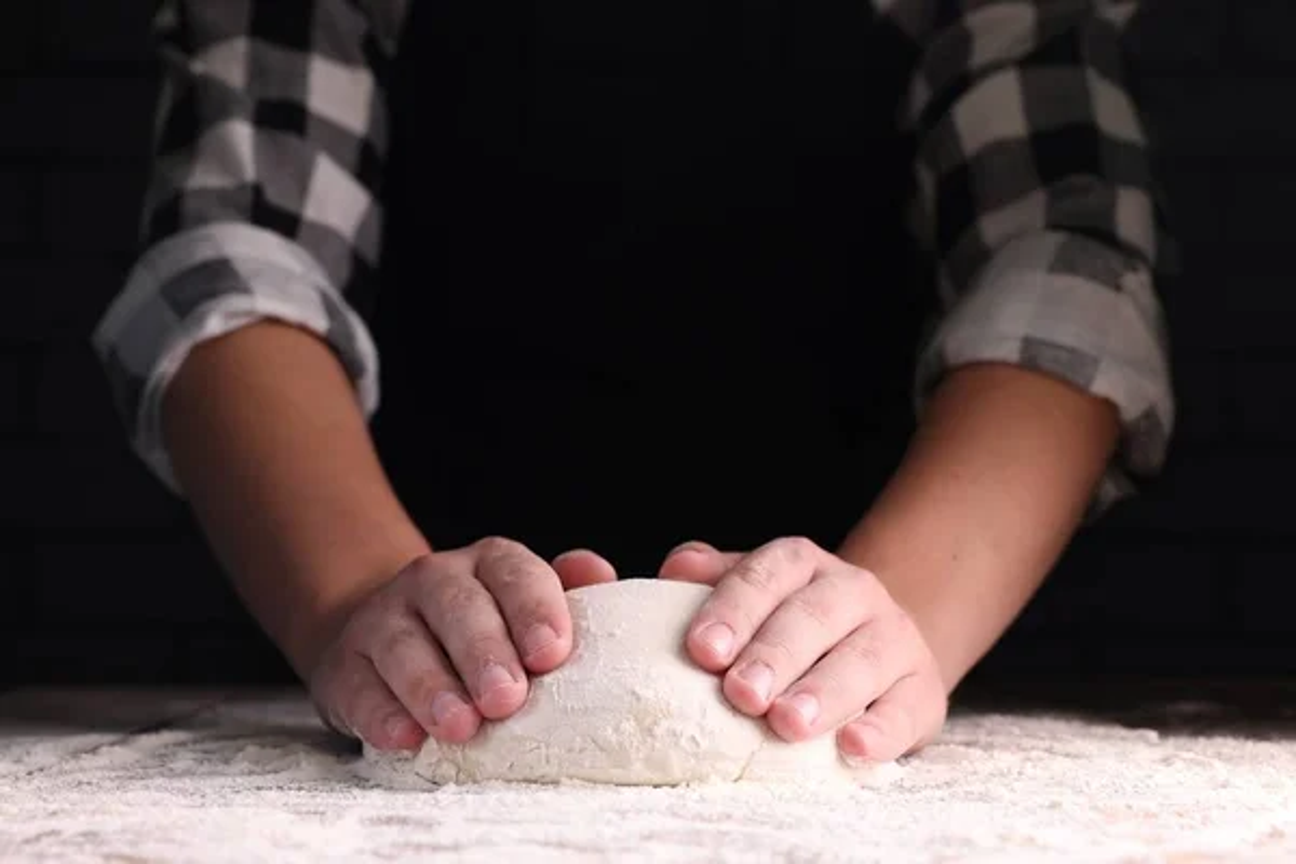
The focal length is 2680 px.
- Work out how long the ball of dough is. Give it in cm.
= 18.5
